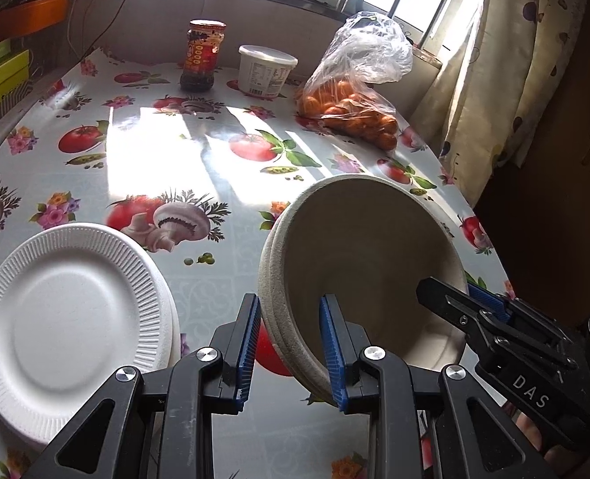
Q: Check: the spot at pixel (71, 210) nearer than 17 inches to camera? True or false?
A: True
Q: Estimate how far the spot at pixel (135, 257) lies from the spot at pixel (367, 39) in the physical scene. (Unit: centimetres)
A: 46.6 centimetres
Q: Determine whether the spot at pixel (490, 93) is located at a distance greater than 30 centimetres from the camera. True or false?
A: True
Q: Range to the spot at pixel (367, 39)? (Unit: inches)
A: 14.1 inches
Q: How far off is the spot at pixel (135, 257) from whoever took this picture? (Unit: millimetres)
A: 172 millimetres
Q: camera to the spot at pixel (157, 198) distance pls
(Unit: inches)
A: 9.6 inches
